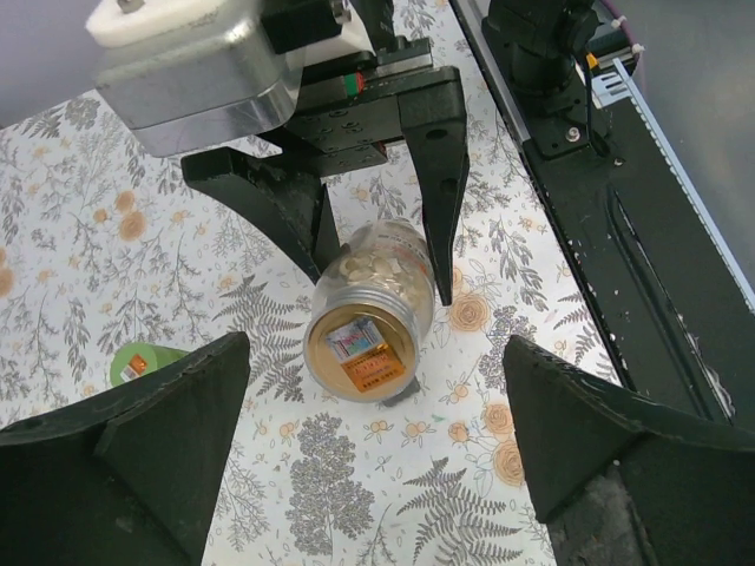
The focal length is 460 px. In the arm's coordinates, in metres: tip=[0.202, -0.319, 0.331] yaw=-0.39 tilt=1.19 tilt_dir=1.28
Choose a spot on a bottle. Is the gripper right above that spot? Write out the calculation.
Bottle: pixel (373, 301)
Spot straight below the gripper: (376, 349)
Offset right in the picture ≈ 0.000 m
Offset up in the picture ≈ 0.015 m
Picture right, in the arm's axes = (cos(yaw), sin(yaw)) = (cos(-0.39), sin(-0.39)) = (0.925, -0.380)
Picture up, in the arm's axes = (-sin(yaw), cos(yaw)) = (0.380, 0.925)
Move = offset right · picture right + offset up · picture up = 0.000 · (0.925, -0.380) + 0.015 · (0.380, 0.925) = (0.006, 0.014) m
New position = tip + move = (0.202, -0.319) + (0.006, 0.014) = (0.208, -0.305) m
Length of the move = √(0.006² + 0.014²) = 0.015 m
Lined up (within 0.02 m)? 0.015 < 0.02, so yes
